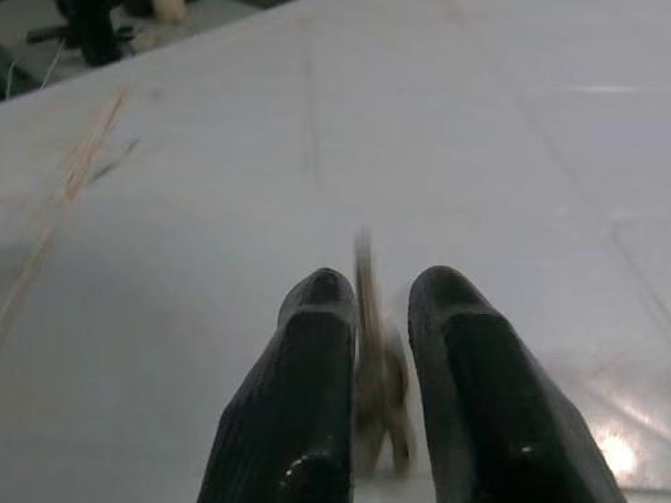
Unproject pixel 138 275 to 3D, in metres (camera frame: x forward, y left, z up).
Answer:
(0.186, 0.070, -0.009)

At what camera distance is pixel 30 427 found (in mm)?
143

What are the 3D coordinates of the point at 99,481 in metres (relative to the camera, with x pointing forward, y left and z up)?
(0.129, 0.059, -0.057)

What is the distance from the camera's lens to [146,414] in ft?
0.468

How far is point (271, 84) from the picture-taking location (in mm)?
301

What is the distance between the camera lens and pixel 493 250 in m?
0.187

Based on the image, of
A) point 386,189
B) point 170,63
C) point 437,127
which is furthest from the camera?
point 170,63

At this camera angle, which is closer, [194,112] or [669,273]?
[669,273]

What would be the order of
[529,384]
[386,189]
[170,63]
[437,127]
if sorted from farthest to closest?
[170,63]
[437,127]
[386,189]
[529,384]

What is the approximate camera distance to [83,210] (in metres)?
0.219

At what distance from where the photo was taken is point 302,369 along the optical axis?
6.7 cm

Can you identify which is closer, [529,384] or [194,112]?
[529,384]

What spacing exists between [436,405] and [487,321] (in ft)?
0.048

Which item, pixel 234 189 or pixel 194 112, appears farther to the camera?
pixel 194 112

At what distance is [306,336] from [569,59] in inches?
12.06

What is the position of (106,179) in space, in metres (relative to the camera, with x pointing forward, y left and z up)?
(0.235, 0.102, 0.032)

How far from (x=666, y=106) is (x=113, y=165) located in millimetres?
274

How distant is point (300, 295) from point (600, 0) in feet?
1.348

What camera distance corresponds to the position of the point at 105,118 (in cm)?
28.0

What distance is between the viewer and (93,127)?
0.896 ft

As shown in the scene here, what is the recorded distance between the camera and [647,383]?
14.3 centimetres

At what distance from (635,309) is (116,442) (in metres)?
0.158

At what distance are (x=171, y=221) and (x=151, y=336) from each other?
0.059 meters
